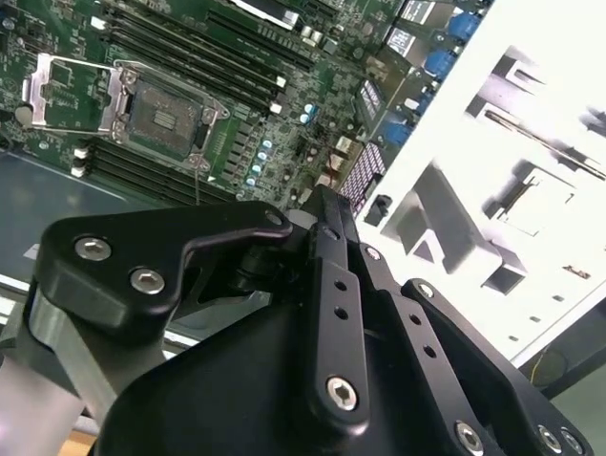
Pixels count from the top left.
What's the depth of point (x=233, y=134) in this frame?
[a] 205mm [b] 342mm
[b] 342mm
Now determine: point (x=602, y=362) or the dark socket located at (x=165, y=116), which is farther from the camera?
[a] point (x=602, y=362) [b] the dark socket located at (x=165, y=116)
[a] point (x=602, y=362)
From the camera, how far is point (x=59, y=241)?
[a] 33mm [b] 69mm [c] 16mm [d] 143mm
[b] 69mm
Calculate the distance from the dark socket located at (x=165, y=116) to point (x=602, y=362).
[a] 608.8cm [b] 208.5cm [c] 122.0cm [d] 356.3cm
[b] 208.5cm
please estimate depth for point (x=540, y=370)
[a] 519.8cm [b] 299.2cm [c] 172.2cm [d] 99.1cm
[c] 172.2cm
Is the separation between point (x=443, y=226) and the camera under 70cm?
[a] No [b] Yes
[b] Yes
